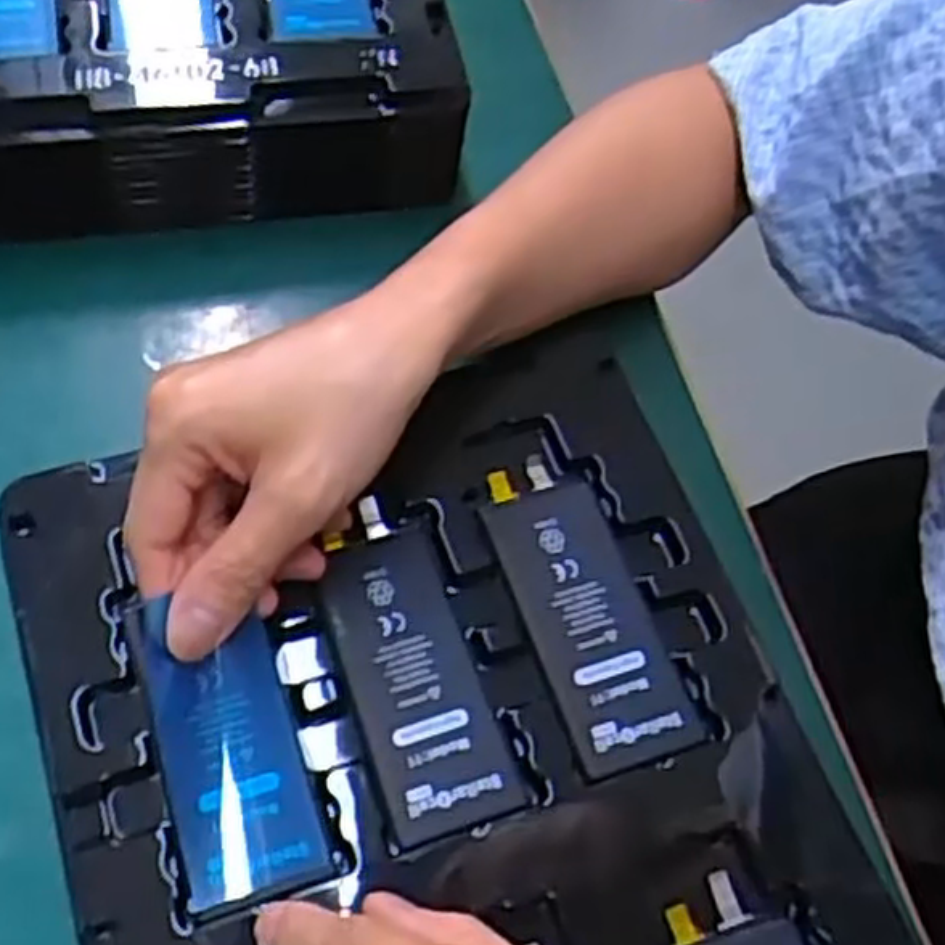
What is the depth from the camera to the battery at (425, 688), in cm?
36.7
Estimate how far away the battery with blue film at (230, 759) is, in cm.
35.1
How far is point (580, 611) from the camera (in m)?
0.380
